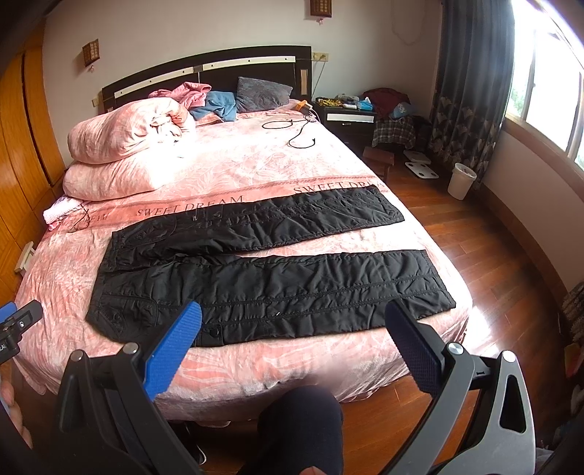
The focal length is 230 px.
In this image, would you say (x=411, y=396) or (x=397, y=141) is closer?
(x=411, y=396)

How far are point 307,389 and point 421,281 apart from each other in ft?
1.194

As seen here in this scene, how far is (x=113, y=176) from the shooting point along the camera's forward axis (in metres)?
0.692

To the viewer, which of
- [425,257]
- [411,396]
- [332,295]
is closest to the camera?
[332,295]

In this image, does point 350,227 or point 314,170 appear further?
point 314,170

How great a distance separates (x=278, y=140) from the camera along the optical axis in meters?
1.098

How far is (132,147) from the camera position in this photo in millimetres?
678

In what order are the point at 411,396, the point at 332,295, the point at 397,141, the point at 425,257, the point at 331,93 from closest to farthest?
the point at 332,295 < the point at 425,257 < the point at 411,396 < the point at 331,93 < the point at 397,141

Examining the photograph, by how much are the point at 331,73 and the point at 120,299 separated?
2271mm

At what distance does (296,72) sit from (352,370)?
6.920 feet

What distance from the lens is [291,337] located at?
39.5 centimetres

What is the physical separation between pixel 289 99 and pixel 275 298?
1.717m

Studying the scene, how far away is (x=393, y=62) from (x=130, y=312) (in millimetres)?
2758

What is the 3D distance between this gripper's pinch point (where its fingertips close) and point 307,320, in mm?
319

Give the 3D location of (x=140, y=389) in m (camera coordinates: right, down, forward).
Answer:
(-0.050, 0.049, 0.048)

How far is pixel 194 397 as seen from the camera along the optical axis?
32.6cm

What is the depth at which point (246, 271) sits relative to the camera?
20.06 inches

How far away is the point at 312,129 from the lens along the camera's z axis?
1.241 m

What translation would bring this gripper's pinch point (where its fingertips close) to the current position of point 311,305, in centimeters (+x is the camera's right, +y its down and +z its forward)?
(3.6, 10.1, 32.1)

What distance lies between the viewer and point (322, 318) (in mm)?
424

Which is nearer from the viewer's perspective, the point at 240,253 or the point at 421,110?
the point at 240,253

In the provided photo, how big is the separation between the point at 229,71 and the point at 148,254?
1740mm

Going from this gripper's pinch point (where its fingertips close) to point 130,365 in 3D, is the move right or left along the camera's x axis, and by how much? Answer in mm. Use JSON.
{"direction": "left", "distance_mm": 62}

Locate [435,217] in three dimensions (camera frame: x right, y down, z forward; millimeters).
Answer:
(1063, -160, 1423)

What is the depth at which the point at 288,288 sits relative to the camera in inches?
18.95

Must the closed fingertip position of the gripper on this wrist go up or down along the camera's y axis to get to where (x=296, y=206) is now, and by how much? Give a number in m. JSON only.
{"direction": "up", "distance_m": 0.135}

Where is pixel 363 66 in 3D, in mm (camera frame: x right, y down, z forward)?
(695, -1710, 1645)
